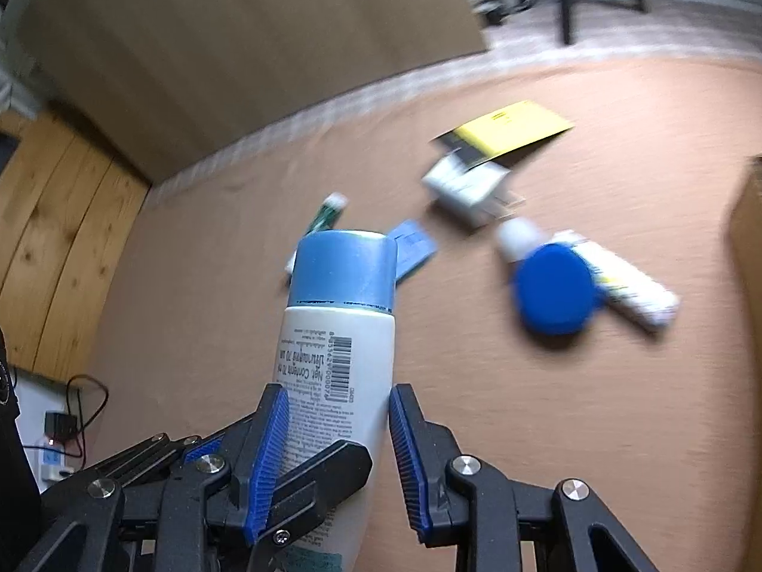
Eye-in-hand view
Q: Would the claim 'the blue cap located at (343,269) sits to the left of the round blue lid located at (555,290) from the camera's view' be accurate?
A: Yes.
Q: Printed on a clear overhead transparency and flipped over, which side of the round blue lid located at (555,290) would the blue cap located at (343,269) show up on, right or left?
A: Right.
